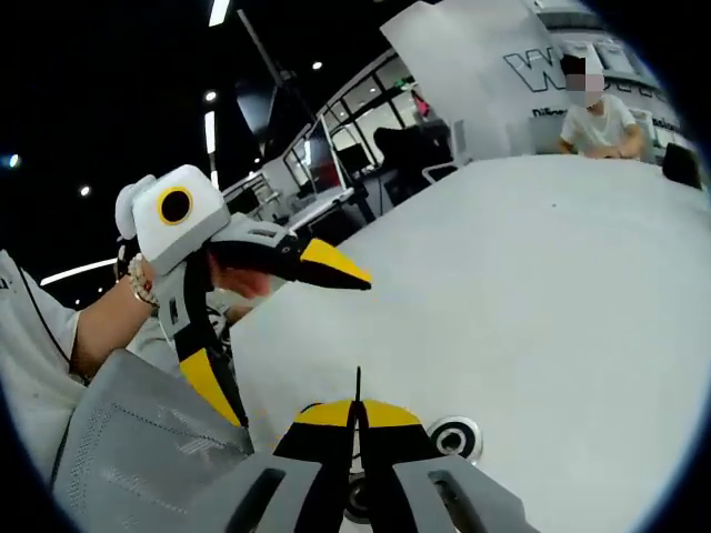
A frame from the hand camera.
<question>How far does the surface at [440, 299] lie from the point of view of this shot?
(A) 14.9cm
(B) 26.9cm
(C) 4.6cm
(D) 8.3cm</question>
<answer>(B)</answer>
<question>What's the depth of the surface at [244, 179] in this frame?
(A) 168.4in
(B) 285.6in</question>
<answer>(A)</answer>
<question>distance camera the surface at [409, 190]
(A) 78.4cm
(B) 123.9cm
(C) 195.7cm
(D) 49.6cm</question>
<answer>(C)</answer>
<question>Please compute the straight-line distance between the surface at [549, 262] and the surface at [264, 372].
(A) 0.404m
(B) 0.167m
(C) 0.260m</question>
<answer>(A)</answer>
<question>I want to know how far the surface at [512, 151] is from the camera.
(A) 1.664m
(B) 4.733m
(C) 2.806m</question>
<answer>(A)</answer>
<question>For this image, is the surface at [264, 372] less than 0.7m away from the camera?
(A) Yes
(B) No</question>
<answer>(A)</answer>
